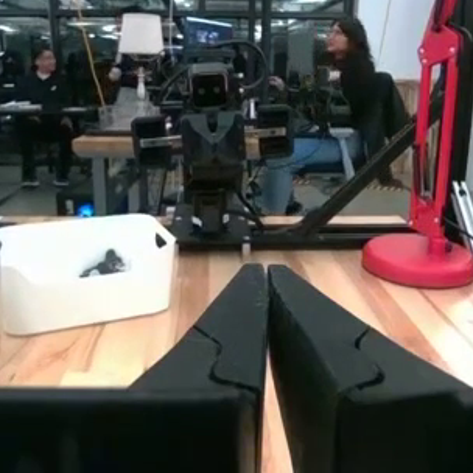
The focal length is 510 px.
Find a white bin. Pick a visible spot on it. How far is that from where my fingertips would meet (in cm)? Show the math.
Where the fingertips would meet: pixel (267, 286), depth ≈ 11.0 cm
White bin: pixel (53, 301), depth ≈ 51.4 cm
Forward = object depth − fingertip depth = 51.4 − 11.0 = 40.4 cm
Right of the fingertips ≈ -18.1 cm
Down from the fingertips ≈ 8.6 cm
Total distance = √(forward² + right² + down²) = √(40.4² + (-18.1)² + 8.6²) = 45.1 cm
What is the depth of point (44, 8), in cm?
440.8
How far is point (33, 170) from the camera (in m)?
4.470
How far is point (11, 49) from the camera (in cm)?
443.8
